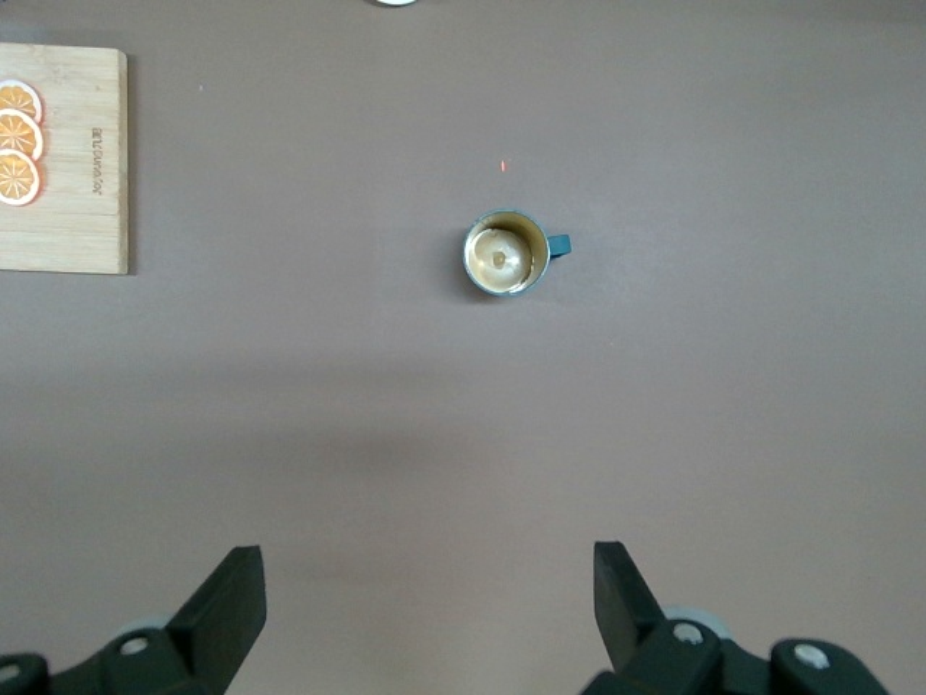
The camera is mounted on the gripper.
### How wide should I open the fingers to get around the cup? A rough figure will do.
About 0.09 metres

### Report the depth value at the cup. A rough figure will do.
About 0.61 metres

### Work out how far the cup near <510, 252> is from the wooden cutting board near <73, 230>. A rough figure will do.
About 0.47 metres

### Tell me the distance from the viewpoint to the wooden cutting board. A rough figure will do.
About 0.60 metres

